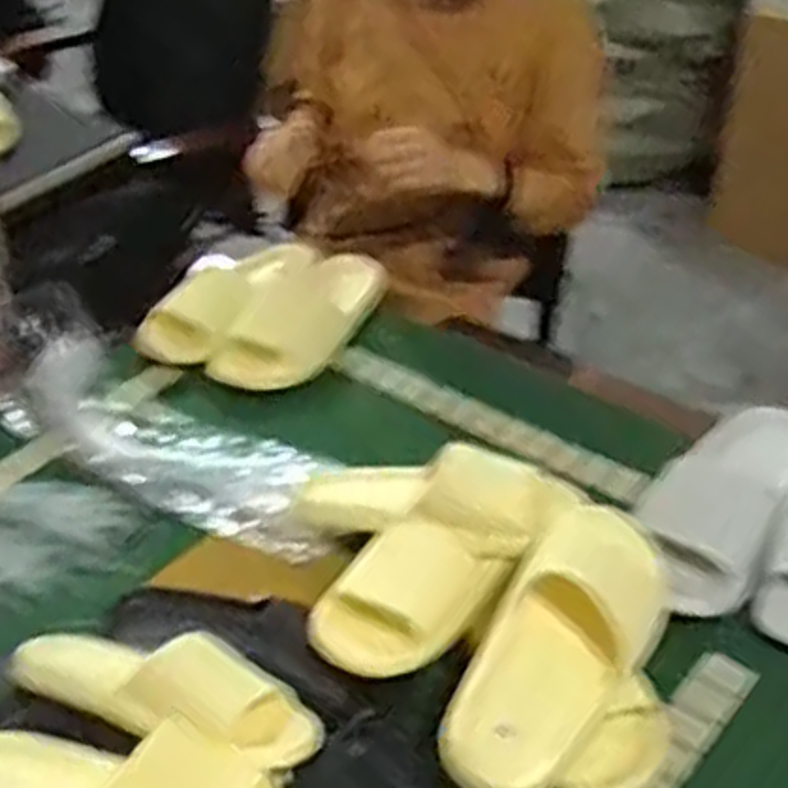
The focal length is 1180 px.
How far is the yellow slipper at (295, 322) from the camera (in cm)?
131.3
